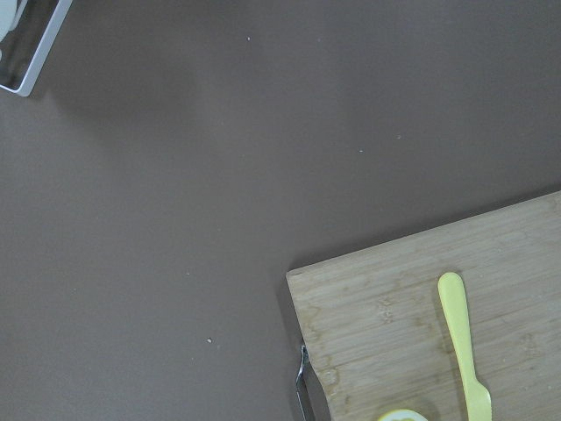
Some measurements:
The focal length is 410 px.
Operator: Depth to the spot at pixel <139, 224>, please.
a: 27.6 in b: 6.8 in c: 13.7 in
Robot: c
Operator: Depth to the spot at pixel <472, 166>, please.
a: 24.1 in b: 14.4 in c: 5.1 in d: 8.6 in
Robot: b
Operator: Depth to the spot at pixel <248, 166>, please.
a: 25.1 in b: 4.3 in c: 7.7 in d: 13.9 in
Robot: d
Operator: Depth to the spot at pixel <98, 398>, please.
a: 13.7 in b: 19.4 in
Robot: a
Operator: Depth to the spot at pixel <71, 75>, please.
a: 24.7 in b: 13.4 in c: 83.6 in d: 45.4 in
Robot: b
